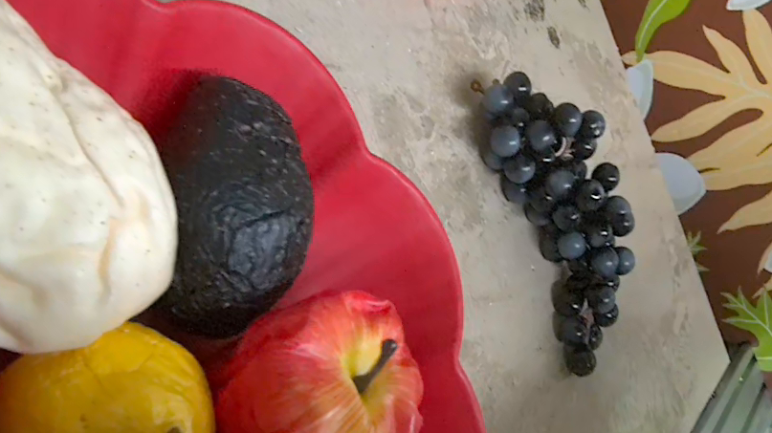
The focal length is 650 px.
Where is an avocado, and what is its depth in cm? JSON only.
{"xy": [231, 154], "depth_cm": 20.3}
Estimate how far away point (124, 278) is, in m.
0.164
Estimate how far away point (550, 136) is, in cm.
39.3
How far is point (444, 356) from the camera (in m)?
0.265
